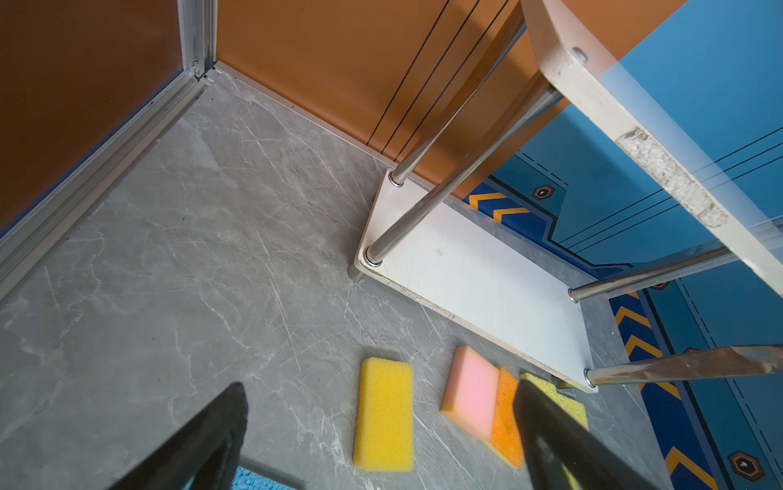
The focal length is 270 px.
In the wrist view, how should the gripper be shifted to sit in line with the orange sponge at (504, 443), in cm? Roughly is fine.
right 18 cm; down 34 cm
Which direction and how far sideways to align the fingertips with the pink sponge at (471, 386), in cm? Roughly is fine.
right 14 cm
Measure how far the bright yellow sponge at (384, 410) is from the gripper's fingertips. (Unit: cm) Roughly is fine.
about 28 cm
